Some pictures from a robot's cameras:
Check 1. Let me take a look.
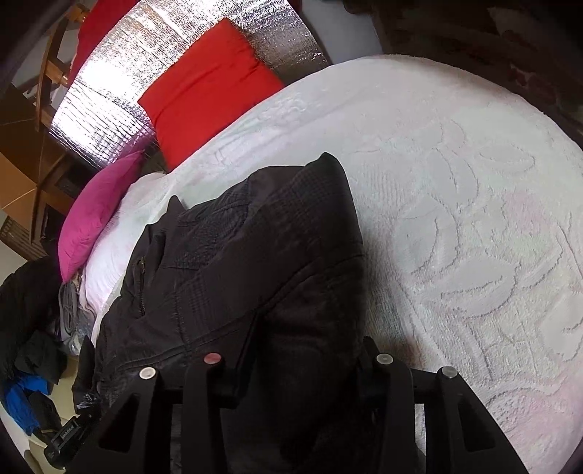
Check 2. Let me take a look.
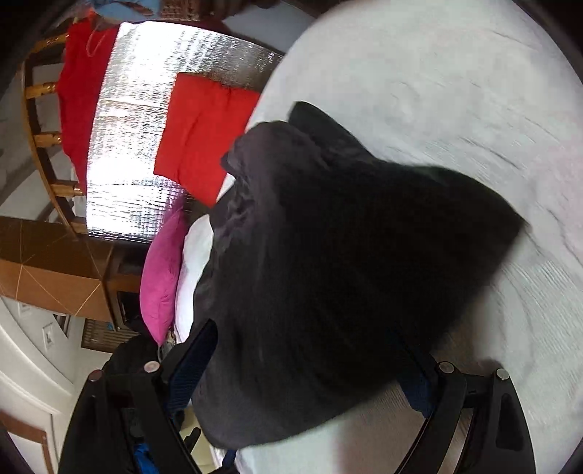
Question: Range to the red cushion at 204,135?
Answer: 518 mm

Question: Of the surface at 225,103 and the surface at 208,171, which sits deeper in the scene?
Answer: The surface at 208,171

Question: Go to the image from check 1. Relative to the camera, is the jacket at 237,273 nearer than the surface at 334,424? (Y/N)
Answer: N

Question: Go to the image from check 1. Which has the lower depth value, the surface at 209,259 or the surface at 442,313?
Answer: The surface at 442,313

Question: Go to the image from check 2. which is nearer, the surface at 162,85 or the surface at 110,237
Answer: The surface at 162,85

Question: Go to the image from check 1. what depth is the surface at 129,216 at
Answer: 409 mm

